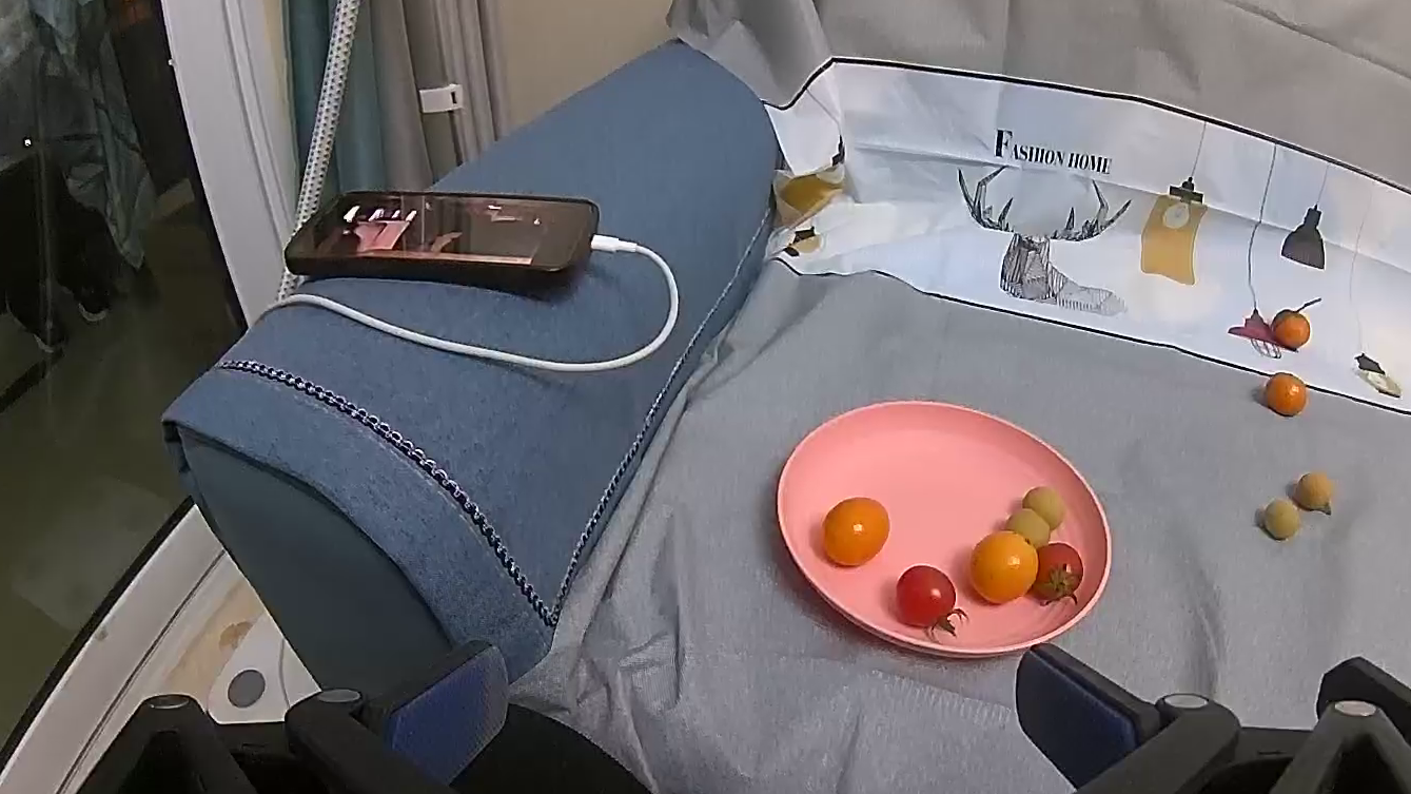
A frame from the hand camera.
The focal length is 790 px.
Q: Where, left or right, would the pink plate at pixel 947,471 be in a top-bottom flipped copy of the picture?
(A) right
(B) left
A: (A)
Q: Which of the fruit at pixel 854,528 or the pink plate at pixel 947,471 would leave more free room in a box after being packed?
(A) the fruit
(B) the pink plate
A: (A)
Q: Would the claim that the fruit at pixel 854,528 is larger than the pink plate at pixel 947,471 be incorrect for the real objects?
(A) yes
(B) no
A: (A)
